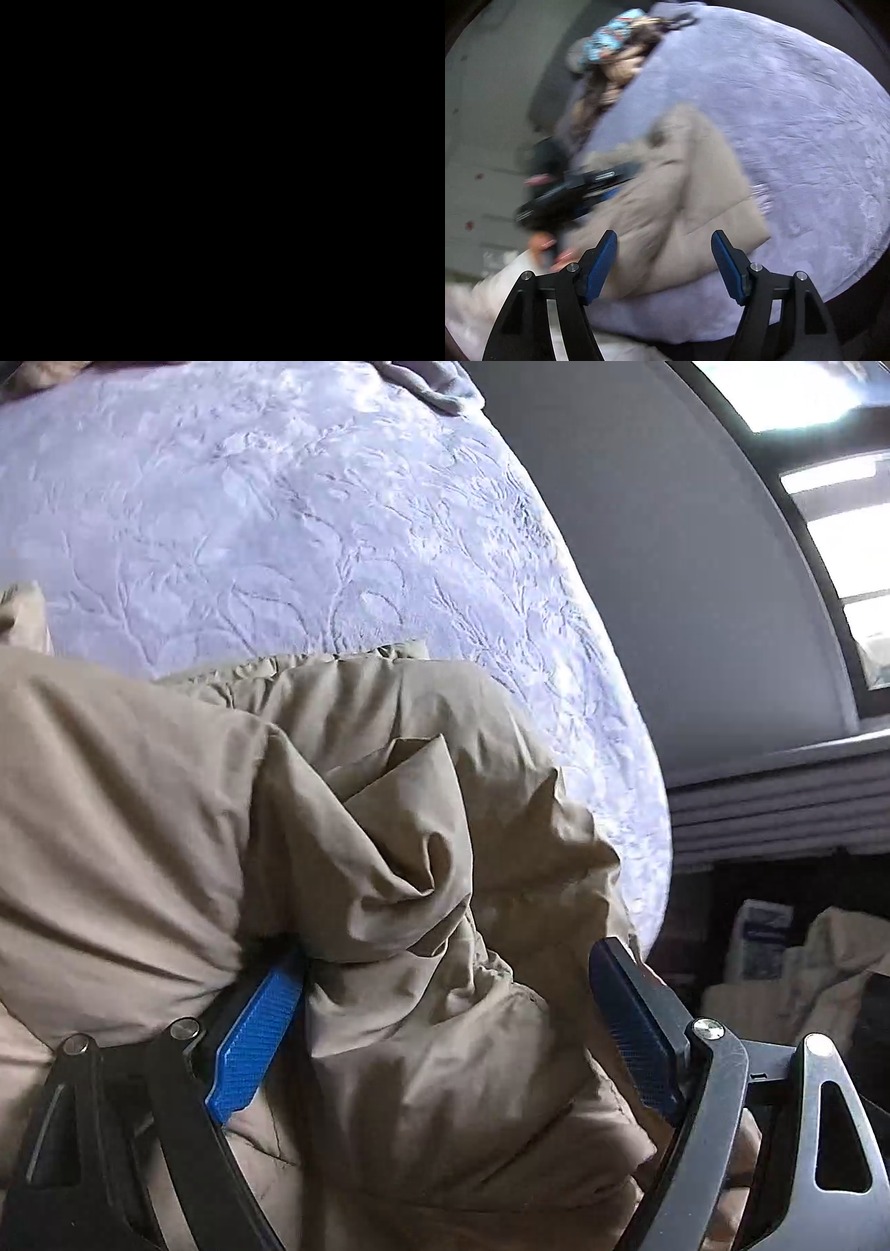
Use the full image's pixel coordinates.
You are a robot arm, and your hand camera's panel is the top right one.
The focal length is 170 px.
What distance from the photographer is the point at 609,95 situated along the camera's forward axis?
0.653m

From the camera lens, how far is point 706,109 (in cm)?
31.2

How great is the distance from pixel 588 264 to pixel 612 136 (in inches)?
22.29

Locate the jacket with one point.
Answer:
(682, 180)

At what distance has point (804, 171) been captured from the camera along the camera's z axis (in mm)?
166

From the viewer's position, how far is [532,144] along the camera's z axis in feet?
6.003

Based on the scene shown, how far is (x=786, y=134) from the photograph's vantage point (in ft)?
0.622

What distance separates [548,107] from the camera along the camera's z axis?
146.5cm

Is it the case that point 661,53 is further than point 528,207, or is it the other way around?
point 661,53

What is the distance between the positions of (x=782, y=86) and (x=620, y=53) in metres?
0.620

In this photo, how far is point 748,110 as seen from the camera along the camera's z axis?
0.241 m

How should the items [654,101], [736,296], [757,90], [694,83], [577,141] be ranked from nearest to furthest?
1. [736,296]
2. [757,90]
3. [694,83]
4. [654,101]
5. [577,141]

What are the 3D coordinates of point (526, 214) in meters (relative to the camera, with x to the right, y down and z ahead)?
(-0.158, 0.029, 0.152)

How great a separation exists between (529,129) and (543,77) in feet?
2.829

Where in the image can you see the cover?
(806, 124)

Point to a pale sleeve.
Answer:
(487, 291)

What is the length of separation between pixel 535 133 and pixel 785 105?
2675 mm

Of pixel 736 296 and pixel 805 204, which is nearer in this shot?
pixel 736 296

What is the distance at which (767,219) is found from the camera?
19.7 centimetres

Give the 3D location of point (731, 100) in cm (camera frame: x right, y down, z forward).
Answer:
(12.8, -16.6, 27.0)
